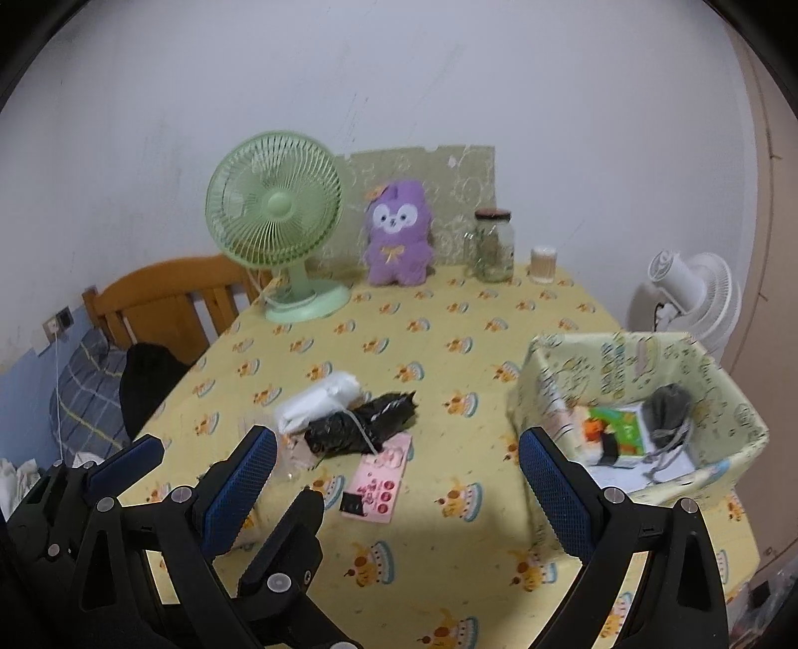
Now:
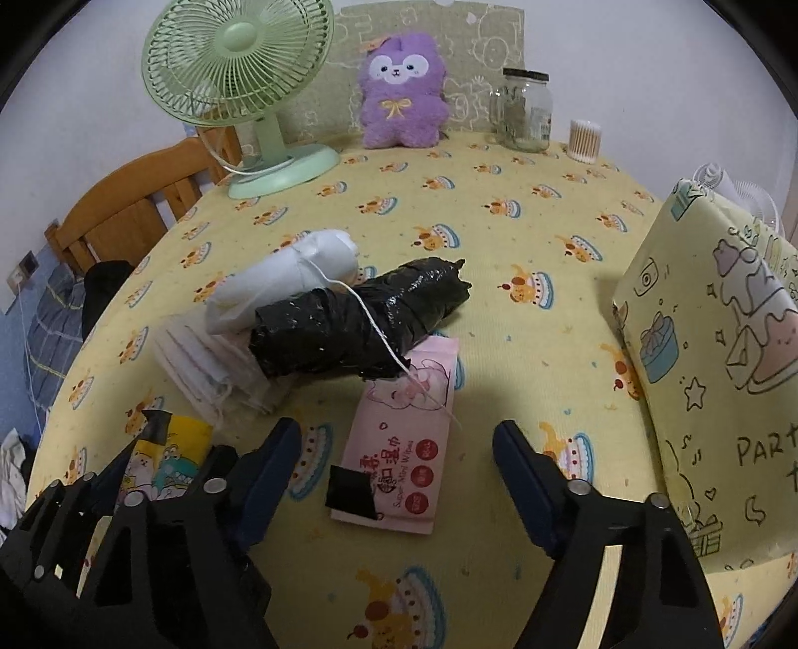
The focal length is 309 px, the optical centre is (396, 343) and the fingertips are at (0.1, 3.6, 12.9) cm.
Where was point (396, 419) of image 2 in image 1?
[375, 471]
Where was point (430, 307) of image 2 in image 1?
[394, 420]
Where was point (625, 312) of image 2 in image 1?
[514, 416]
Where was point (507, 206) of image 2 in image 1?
[463, 343]
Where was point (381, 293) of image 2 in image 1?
[369, 413]
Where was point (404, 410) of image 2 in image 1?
[380, 468]
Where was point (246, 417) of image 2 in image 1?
[298, 471]
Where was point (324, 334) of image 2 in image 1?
[342, 434]
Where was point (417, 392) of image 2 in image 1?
[387, 460]
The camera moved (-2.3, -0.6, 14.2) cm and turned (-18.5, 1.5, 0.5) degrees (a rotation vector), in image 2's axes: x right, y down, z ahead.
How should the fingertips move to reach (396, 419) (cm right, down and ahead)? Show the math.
Same point in image 1: (375, 471)
Lens distortion: too large to triangulate
Depth ≈ 12.3 cm
Right of the camera = (x - centre x) × depth / focal length = (396 - 396) × 12.3 / 309 = 0.0 cm
Down from the camera = (y - centre y) × depth / focal length = (419 - 343) × 12.3 / 309 = 3.0 cm
Offset = (right, down, depth) - fingertips = (0.0, 3.0, 12.3) - (0.1, 3.6, 12.9) = (-0.1, -0.6, -0.6) cm
Between the fingers? yes
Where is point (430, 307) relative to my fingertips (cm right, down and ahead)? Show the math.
Same point in image 1: (394, 420)
Lens distortion: small
Without the rotation = (394, 420) rotated by (18.5, -1.5, -0.5) degrees = (386, 319)
Parallax in x = 386 - 430 = -44 px
Pixels from centre = 386 - 396 = -10 px
Depth = (focal length × move right - pixels from centre × move ahead) / parallax = (309 × (-2.3) - (-10) × 14.2) / (-44) = (-710.7 - (-142)) / (-44) = -568.7 / (-44) = 12.9 cm
Right of the camera = (x - centre x) × depth / focal length = (430 - 396) × 12.9 / 309 = 1.4 cm
Down from the camera = (y - centre y) × depth / focal length = (307 - 343) × 12.9 / 309 = -1.5 cm
Offset = (right, down, depth) - fingertips = (1.4, -1.5, 12.9) - (0.1, 3.6, 12.9) = (1.3, -5.1, 0.0) cm
Between the fingers? no
